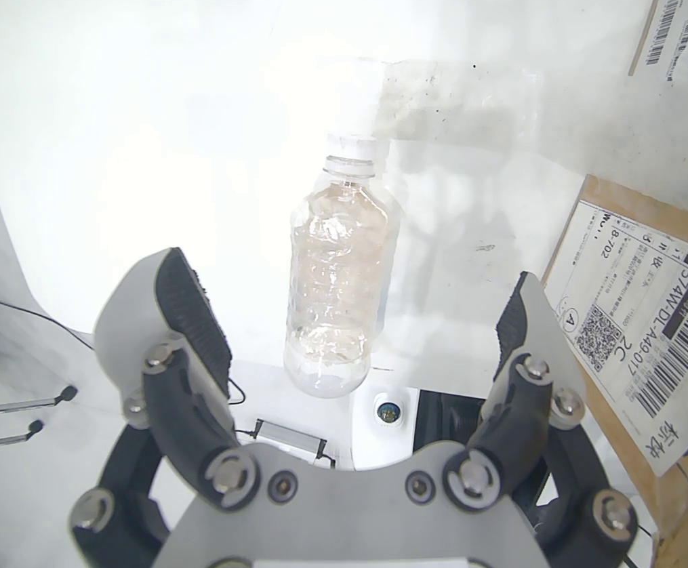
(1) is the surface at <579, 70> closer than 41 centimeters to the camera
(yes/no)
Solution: Yes.
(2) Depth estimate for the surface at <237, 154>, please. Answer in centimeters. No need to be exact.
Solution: About 23 centimeters from the camera.
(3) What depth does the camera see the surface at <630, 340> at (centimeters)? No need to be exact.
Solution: I'd estimate 15 centimeters.
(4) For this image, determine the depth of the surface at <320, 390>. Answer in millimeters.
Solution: Around 234 millimeters.
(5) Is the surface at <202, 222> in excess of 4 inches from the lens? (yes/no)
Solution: Yes.
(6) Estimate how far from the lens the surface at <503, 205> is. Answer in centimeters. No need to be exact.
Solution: It's about 21 centimeters away.
